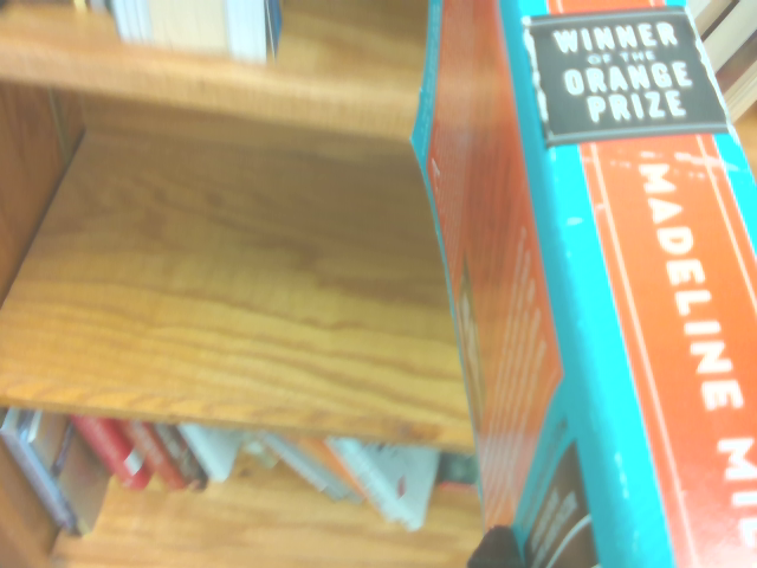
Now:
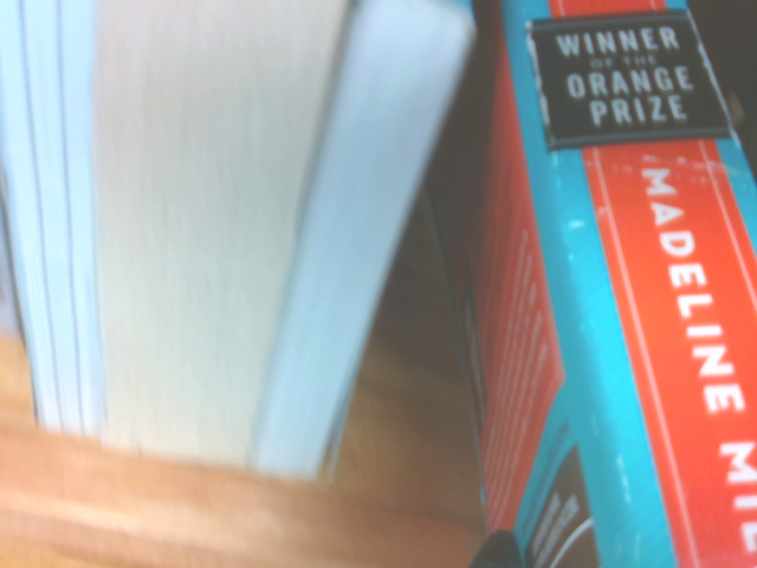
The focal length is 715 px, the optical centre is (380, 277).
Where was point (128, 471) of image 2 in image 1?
[169, 51]
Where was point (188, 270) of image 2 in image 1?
out of view
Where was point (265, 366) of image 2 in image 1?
out of view
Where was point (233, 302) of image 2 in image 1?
out of view
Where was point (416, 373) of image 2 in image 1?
[331, 19]
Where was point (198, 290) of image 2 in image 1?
out of view
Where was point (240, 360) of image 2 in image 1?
out of view
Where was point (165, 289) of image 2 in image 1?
out of view
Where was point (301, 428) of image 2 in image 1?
[251, 17]
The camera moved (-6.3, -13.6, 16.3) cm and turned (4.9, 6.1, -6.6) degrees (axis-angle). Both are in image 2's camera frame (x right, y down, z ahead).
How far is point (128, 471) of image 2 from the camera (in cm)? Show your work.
In image 1: (169, 51)
Lens distortion: small
Corrected for the turn = (169, 51) rotated by (-4.9, -6.1, 6.6) degrees = (114, 83)
Disparity in y = 83 - 471 = -388 px
Pixels from centre = 83 - 277 = -194 px
Depth = (focal length × move down - pixels from centre × move ahead) / disparity = (715 × (-13.6) - (-194) × 16.3) / (-388) = (-9724 - (-3162.2)) / (-388) = -6561.8 / (-388) = 16.9 cm
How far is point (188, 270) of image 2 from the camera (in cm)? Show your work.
In image 1: out of view, so can't triangulate
Estimated depth ≈ 13.7 cm
